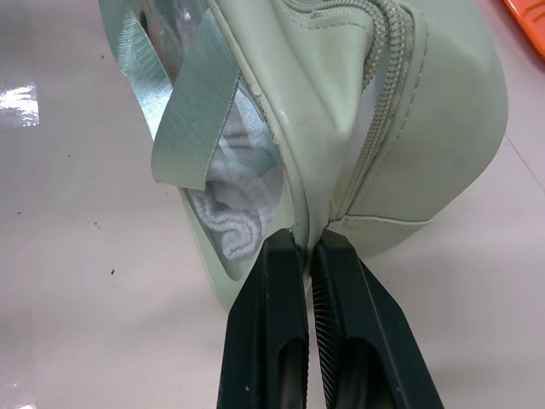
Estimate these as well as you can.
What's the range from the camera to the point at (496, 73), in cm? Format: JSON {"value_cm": 8.9}
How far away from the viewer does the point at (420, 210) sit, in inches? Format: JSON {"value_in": 4.7}
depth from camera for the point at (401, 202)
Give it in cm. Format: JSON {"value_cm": 11.3}
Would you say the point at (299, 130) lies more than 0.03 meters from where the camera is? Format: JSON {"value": true}
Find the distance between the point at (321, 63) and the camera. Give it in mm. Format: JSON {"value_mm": 82}
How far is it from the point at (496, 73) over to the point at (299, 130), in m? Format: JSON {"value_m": 0.060}
